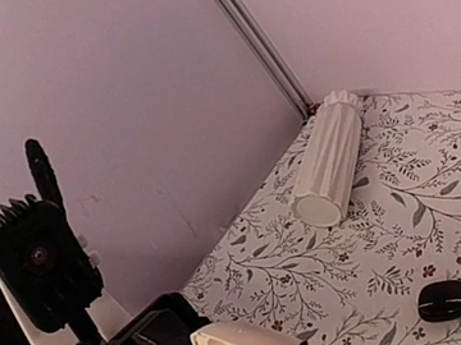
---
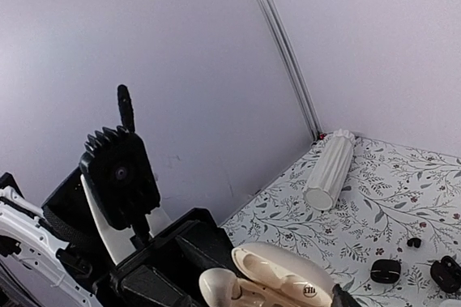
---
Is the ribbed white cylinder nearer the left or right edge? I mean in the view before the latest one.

right

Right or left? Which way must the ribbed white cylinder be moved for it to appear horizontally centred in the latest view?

left

